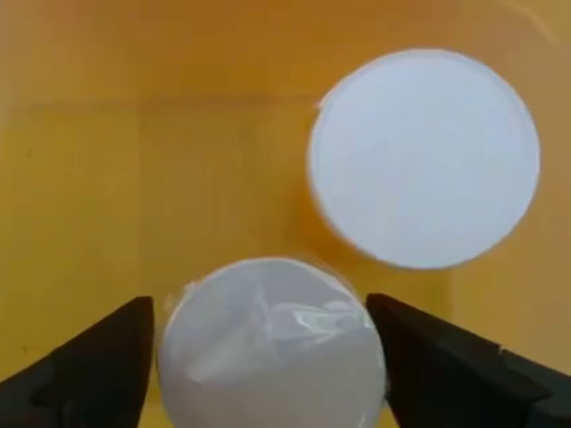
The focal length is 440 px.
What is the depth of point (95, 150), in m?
0.160
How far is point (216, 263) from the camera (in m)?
0.153
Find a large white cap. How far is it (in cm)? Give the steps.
Position in the image: (424, 146)
Opposite edges: (309, 159), (539, 159)
Apparent span = 539 - 309 = 230 px
True span ≈ 4.4 cm
Depth = focal length × true span / apparent span = 440 × 4.4 / 230 = 8.4 cm
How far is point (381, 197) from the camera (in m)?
0.085
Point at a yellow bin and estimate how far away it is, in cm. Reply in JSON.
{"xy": [50, 143], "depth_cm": 16.1}
